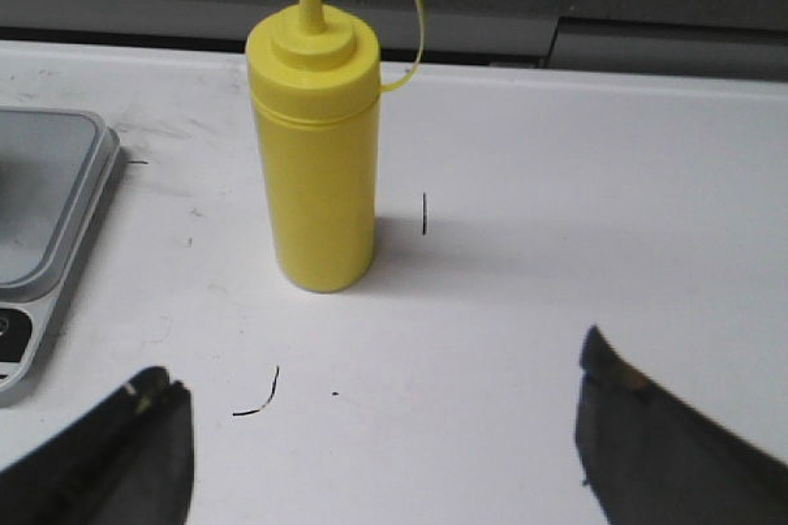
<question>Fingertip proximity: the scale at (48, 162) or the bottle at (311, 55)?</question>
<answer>The bottle</answer>
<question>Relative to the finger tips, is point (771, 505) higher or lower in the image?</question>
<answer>Lower</answer>
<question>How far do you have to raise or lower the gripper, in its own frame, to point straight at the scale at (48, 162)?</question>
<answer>Down 0.031 m</answer>
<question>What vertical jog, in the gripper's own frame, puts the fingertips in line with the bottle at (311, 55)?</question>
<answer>Up 0.046 m</answer>
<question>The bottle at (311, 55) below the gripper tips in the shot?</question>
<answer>No</answer>
